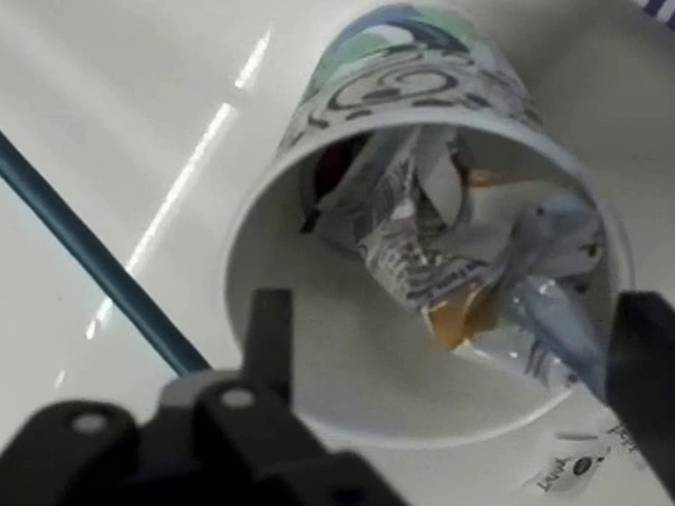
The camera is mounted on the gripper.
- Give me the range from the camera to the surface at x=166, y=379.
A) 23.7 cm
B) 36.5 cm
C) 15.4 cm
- B)
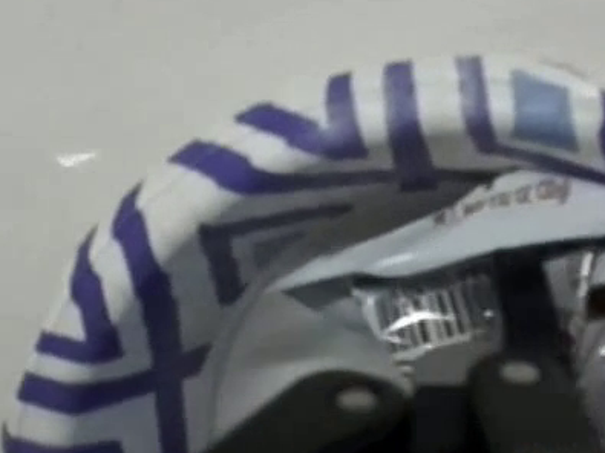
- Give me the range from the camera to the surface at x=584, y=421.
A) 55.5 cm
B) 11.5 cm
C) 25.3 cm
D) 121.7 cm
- B)
